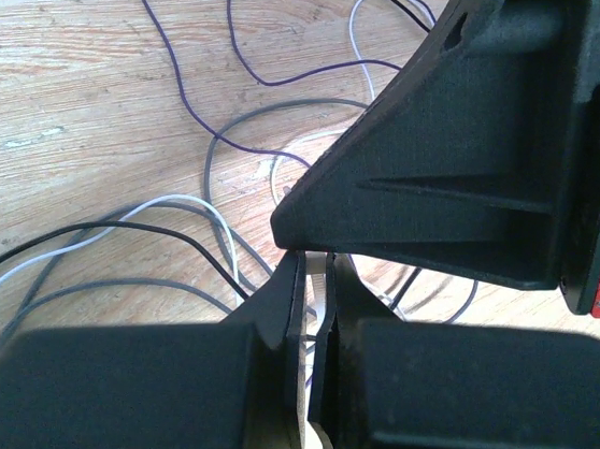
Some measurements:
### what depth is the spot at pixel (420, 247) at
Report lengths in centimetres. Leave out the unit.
11.9

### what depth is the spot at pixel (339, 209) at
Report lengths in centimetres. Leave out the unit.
12.2

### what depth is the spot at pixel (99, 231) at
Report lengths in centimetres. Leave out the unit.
20.3

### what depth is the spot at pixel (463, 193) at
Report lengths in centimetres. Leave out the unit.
10.3

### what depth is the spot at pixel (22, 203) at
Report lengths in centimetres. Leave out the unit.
19.4

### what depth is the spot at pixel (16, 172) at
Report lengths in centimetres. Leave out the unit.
19.5

